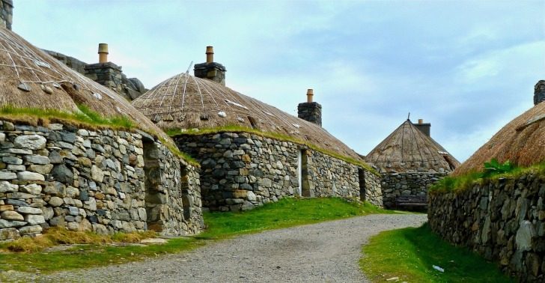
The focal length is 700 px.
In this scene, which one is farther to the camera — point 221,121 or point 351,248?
point 221,121

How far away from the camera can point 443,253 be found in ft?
48.6

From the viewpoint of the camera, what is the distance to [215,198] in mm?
24578

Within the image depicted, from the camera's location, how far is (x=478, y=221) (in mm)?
13445

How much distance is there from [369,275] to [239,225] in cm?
1029

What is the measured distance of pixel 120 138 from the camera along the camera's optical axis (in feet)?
54.5

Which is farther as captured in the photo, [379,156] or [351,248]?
[379,156]

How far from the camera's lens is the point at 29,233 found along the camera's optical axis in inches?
517

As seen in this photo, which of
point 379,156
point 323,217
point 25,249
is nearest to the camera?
point 25,249

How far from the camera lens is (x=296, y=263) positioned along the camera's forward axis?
1313 centimetres

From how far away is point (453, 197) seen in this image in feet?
51.6

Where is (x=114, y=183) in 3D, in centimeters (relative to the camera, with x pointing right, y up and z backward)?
(-360, -95, -1608)

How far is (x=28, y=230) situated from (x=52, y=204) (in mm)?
853

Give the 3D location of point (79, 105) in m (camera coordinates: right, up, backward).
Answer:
(-4.52, 0.85, -16.50)

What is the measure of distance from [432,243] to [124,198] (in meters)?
7.23

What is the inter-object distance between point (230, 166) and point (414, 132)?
70.7ft

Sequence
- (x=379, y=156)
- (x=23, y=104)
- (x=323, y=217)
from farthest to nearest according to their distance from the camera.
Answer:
(x=379, y=156)
(x=323, y=217)
(x=23, y=104)

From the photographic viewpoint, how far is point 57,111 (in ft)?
49.6

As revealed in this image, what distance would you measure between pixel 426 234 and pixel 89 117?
8.84 metres

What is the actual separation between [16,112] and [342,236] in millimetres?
8447

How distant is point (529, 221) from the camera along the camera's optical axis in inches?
419

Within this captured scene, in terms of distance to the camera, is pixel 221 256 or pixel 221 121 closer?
pixel 221 256

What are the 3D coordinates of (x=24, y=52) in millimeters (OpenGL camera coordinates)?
(-6139, 2213, -17422)
